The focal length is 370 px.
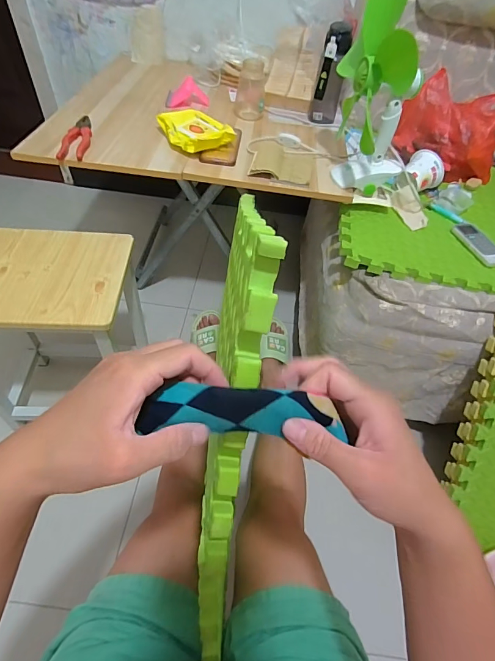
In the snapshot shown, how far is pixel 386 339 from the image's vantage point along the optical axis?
75.8 centimetres

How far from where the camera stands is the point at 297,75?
104.5 centimetres

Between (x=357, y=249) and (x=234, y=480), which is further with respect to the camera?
(x=357, y=249)

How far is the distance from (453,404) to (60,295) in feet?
2.87

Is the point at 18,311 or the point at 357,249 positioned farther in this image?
the point at 357,249

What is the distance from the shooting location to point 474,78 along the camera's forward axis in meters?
1.00

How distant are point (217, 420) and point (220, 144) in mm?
726

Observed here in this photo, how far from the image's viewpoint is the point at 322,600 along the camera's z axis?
1.570ft

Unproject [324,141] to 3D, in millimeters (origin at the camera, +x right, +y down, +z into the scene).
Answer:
(194, -476, 942)

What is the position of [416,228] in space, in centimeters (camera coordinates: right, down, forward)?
(38.2, -23.0, 84.2)

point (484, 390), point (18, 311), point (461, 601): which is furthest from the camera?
point (484, 390)

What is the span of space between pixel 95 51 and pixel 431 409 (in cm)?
150.5

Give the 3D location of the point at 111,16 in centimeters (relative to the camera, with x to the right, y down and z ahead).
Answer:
(-42.3, -97.8, 116.5)

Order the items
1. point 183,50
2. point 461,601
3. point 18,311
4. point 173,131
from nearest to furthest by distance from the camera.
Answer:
point 461,601 → point 18,311 → point 173,131 → point 183,50

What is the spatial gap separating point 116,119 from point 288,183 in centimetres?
48.4

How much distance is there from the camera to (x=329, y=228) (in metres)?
0.95

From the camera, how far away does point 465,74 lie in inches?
39.42

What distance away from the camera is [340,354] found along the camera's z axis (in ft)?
2.63

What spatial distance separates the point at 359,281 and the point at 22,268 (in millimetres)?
630

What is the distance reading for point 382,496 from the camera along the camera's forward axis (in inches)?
8.74

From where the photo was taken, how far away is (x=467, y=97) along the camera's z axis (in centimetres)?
103.0

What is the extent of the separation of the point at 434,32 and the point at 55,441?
124.4 cm
